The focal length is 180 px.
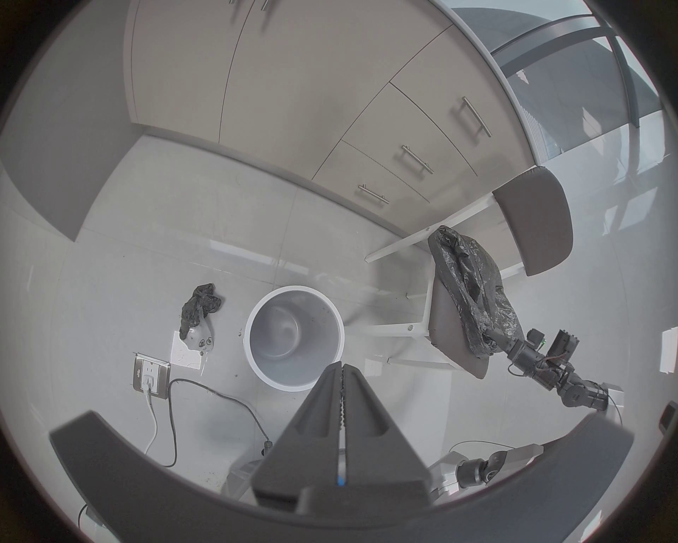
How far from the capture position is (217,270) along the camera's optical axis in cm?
52.3

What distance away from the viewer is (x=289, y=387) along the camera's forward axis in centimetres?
32.5

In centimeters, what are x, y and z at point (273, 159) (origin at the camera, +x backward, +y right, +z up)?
(-58.7, -24.0, 41.2)

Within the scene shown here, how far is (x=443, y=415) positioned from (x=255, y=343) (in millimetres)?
1336

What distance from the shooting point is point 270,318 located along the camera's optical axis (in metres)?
0.540

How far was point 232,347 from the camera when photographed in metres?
0.492

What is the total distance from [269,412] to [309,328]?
12.89 inches

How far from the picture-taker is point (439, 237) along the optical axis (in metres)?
0.437

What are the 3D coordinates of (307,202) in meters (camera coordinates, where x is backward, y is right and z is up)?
(-0.776, -0.140, 0.311)

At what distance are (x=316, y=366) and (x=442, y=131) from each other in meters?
0.731

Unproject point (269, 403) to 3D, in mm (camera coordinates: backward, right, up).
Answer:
(-499, -229, -434)

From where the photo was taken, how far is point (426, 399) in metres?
0.895

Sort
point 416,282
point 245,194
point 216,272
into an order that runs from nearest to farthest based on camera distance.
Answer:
point 216,272
point 245,194
point 416,282

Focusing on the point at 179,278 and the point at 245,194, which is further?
the point at 245,194

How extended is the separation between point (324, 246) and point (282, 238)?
18.3 centimetres

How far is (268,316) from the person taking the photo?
21.11 inches

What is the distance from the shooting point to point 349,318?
751mm

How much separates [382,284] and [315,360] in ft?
1.837

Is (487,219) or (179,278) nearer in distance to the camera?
(179,278)

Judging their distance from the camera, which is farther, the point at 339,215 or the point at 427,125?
the point at 339,215

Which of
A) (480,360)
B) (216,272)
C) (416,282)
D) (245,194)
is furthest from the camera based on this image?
(416,282)

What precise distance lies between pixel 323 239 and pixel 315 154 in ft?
1.123

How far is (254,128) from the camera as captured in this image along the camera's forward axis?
0.456 metres
